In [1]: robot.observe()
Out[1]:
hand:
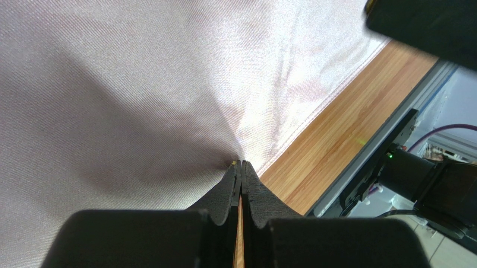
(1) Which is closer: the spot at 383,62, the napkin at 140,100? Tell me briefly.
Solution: The napkin at 140,100 is nearer the lens.
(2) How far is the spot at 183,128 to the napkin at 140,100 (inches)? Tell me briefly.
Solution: I get 1.0 inches.
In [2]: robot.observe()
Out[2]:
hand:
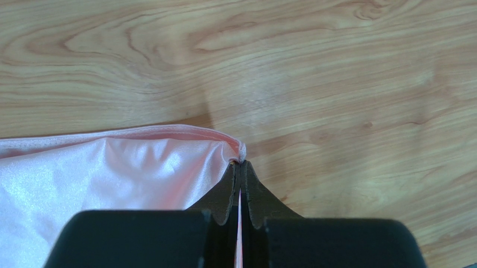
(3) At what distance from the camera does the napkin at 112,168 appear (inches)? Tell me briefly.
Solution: I'd estimate 7.3 inches.
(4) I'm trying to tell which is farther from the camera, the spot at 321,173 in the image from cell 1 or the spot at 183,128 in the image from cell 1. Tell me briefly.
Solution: I think the spot at 321,173 in the image from cell 1.
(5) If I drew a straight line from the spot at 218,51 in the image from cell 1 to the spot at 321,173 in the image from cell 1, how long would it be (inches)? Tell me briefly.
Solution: Approximately 7.6 inches.
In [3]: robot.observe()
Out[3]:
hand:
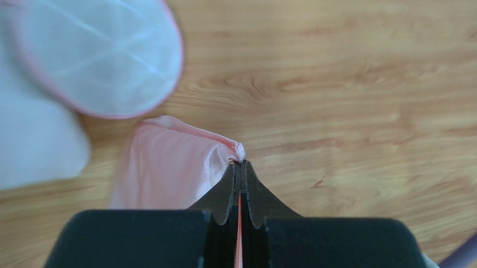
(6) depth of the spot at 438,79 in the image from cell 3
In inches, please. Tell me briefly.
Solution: That's 17.2 inches.
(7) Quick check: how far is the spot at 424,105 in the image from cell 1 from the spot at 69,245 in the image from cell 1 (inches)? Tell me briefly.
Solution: About 21.3 inches.
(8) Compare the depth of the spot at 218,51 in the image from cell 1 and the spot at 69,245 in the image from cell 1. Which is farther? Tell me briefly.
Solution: The spot at 218,51 in the image from cell 1 is deeper.
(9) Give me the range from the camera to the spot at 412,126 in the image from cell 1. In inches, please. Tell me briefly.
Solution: It's 15.7 inches away.
